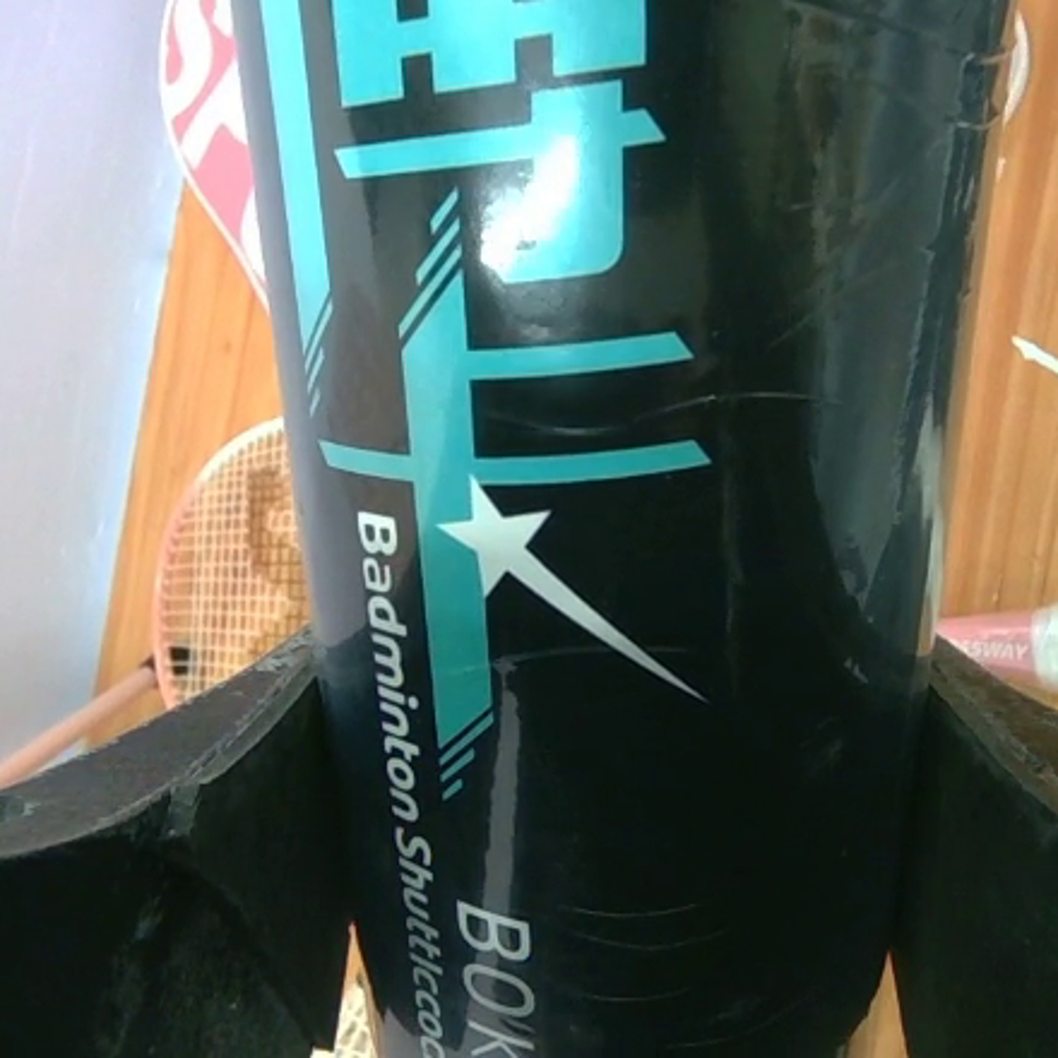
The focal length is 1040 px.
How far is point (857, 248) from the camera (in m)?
0.07
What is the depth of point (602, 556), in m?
0.08
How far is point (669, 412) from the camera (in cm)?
7.3
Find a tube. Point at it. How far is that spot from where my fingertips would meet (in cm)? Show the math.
Where the fingertips would meet: at (627, 613), depth ≈ 14.9 cm
Tube: at (621, 114), depth ≈ 6.6 cm
Forward = object depth - fingertip depth = 6.6 - 14.9 = -8.3 cm
Right of the fingertips ≈ 0.0 cm
Down from the fingertips ≈ -4.1 cm
Total distance = √(forward² + right² + down²) = √((-8.3)² + 0.0² + (-4.1)²) = 9.3 cm
